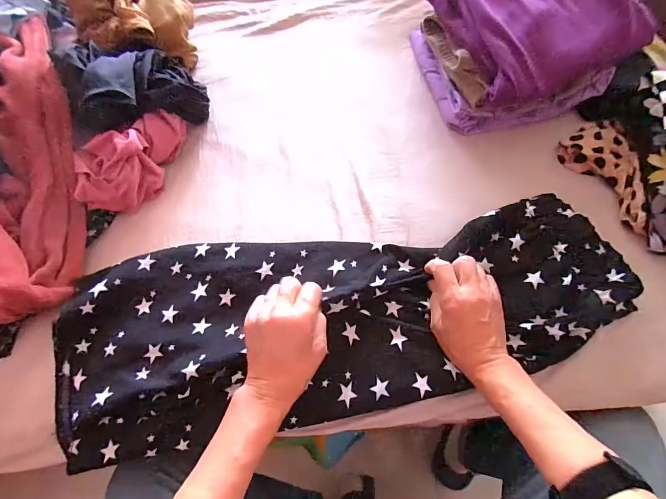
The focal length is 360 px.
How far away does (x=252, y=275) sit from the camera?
47.3 centimetres

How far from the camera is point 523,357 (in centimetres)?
40.8

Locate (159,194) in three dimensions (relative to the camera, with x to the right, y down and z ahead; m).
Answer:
(-0.281, -0.089, 0.574)

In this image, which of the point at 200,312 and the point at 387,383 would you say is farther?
the point at 200,312

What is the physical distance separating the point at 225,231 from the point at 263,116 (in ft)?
0.780

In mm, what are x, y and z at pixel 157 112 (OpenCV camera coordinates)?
(-281, -220, 569)

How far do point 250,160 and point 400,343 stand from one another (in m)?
0.376

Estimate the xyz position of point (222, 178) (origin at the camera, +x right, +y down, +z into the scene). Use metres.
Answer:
(-0.179, -0.115, 0.574)

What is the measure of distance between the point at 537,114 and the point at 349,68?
34.5cm

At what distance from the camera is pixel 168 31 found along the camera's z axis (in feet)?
2.166

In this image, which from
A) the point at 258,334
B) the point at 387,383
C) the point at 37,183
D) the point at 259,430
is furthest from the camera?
the point at 37,183

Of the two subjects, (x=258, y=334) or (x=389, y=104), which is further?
(x=389, y=104)

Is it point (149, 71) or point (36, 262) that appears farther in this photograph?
point (149, 71)

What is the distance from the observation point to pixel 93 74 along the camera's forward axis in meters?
0.536

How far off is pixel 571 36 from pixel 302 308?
1.601 feet

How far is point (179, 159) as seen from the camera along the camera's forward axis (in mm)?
602

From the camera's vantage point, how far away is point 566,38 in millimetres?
461

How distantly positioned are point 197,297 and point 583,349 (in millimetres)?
478

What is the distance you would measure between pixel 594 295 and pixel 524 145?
25.3 cm

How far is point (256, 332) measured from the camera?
0.361 metres

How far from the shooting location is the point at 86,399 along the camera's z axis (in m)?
0.435

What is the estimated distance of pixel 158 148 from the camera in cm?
56.6

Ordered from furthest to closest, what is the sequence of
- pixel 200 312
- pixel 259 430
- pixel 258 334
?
pixel 200 312 → pixel 258 334 → pixel 259 430
